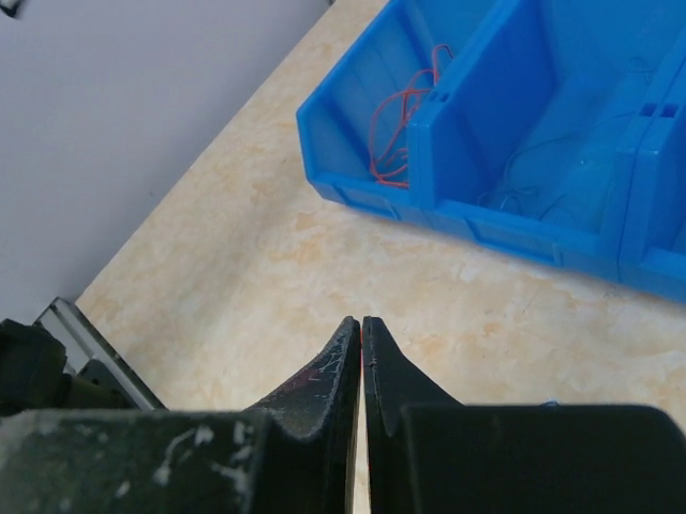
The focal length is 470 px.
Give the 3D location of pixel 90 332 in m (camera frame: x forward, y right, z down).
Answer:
(0.632, -0.332, 0.100)

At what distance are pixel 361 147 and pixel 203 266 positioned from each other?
0.819 ft

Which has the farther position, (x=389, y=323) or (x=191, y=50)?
(x=191, y=50)

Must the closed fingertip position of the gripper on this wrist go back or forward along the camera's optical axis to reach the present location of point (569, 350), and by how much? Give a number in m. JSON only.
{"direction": "forward", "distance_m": 0.156}

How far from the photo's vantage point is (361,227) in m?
0.48

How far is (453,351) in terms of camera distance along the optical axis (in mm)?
349

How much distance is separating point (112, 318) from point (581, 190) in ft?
1.90

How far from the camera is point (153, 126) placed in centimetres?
76.1

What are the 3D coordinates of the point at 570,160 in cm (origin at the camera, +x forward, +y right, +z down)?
(38.9, 19.8, -8.4)

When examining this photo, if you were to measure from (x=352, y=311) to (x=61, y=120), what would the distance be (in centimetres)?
53.5

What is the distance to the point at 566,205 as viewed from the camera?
36.6cm

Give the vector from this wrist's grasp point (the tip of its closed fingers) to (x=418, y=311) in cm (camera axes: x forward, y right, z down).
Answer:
(23.8, 5.7, 2.4)

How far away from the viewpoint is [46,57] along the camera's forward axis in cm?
64.9

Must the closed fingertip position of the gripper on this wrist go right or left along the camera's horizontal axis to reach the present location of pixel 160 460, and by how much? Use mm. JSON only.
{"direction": "left", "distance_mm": 19}

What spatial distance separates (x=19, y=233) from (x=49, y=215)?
0.04 metres

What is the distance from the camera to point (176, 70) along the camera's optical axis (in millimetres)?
759

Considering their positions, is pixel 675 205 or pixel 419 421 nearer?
pixel 419 421

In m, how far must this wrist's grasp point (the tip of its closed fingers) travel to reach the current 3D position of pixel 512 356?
0.21

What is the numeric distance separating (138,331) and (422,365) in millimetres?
382

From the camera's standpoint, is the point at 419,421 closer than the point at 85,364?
Yes

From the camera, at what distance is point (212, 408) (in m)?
0.45

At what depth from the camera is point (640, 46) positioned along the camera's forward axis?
378mm

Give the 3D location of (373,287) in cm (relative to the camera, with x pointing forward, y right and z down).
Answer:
(42.7, 2.9, 2.8)

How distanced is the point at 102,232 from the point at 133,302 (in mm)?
192

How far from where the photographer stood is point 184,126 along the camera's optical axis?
0.79 m

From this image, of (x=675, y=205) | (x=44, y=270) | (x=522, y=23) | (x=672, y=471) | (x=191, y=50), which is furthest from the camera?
(x=191, y=50)

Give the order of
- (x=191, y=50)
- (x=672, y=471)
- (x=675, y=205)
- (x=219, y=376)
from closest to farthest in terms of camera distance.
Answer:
(x=672, y=471) → (x=675, y=205) → (x=219, y=376) → (x=191, y=50)
